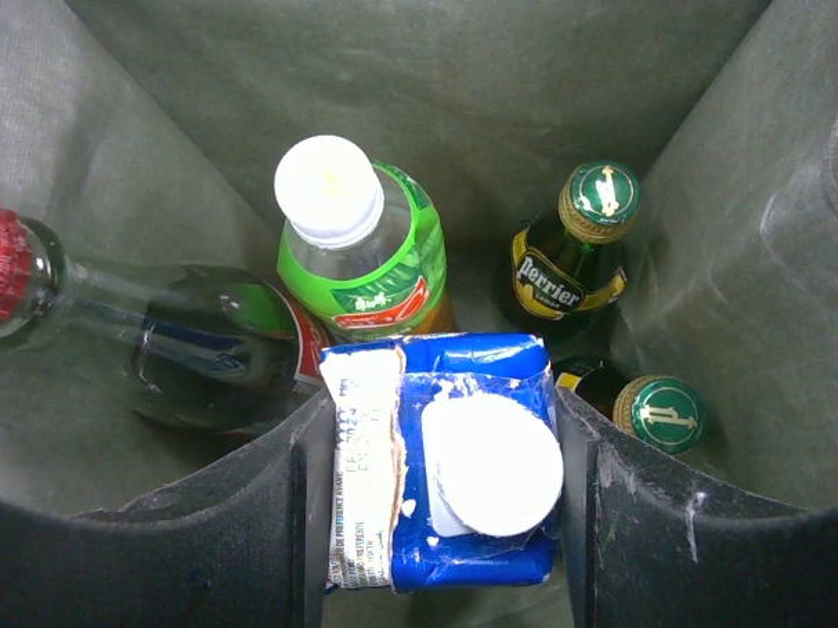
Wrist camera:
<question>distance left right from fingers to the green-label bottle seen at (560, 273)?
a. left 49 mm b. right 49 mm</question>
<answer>b</answer>
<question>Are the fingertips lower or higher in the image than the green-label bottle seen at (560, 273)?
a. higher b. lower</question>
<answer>b</answer>
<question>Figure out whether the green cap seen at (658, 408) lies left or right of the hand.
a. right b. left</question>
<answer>a</answer>
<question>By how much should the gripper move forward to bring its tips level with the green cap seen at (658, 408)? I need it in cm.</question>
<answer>1.2 cm</answer>
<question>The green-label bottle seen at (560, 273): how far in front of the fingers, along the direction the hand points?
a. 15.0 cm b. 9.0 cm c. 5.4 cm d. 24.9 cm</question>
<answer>b</answer>
